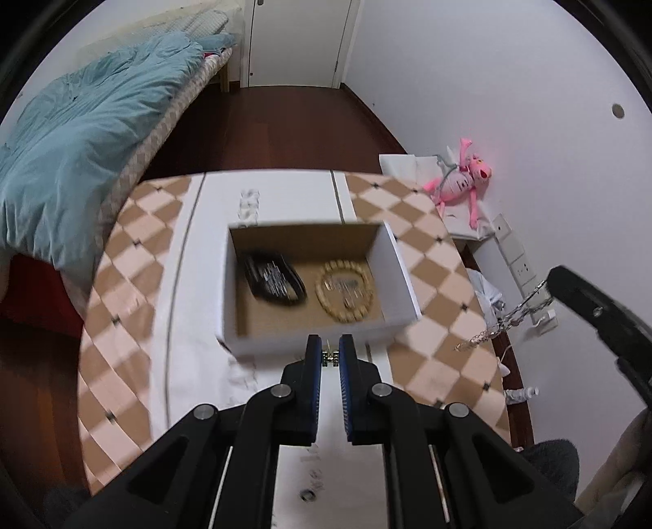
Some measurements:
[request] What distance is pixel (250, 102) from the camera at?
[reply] 150.7 cm or so.
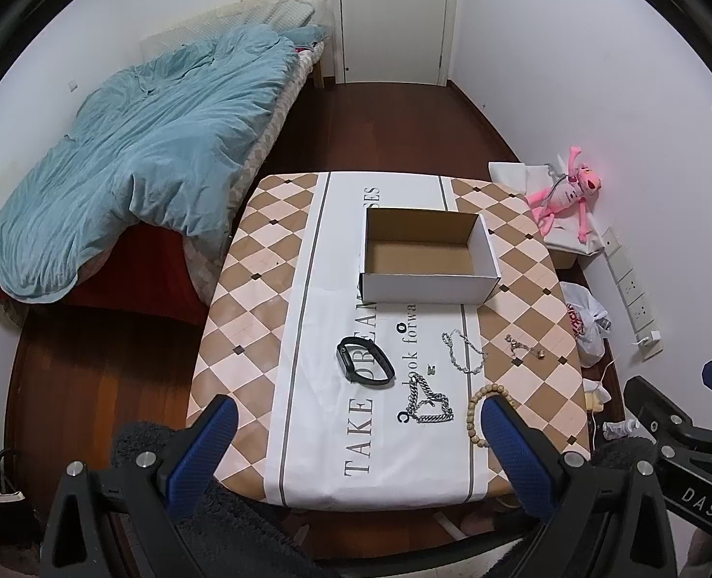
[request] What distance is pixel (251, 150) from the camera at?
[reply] 65.6 cm or so.
